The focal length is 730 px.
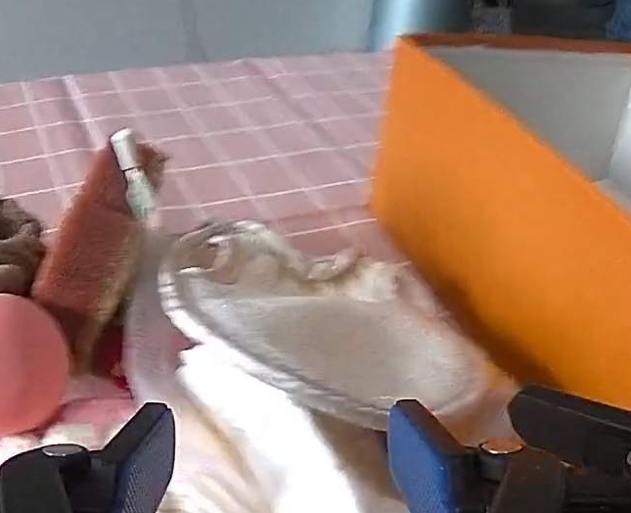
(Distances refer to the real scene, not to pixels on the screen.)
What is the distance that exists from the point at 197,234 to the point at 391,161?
0.532 ft

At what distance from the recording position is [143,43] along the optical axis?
5.104 feet

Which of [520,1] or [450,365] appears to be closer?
[450,365]

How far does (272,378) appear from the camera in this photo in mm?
217

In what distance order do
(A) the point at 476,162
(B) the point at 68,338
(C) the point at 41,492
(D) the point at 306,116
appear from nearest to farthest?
1. (C) the point at 41,492
2. (B) the point at 68,338
3. (A) the point at 476,162
4. (D) the point at 306,116

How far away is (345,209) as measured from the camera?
446 mm

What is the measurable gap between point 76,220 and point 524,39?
30.3cm

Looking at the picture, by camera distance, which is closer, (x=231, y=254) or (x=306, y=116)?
(x=231, y=254)

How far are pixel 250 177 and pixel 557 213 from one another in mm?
220

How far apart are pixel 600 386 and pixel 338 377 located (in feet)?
0.41

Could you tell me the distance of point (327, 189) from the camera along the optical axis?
0.46 m

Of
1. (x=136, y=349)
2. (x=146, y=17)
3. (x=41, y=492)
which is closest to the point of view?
(x=41, y=492)

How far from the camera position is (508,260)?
1.108 ft

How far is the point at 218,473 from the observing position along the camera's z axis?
0.22m

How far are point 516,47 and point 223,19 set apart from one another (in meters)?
1.30

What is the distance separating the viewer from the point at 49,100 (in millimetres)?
531

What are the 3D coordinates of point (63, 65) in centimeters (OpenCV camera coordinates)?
(-55.4, -42.2, 150.2)

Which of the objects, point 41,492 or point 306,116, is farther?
point 306,116

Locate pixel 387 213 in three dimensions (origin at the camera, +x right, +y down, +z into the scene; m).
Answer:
(0.044, -0.026, 0.443)

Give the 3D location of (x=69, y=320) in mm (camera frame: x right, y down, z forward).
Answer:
(-92, 24, 264)

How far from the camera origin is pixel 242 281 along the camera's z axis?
0.29 metres

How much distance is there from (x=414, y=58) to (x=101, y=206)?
19.5cm

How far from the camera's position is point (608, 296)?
27.6 cm
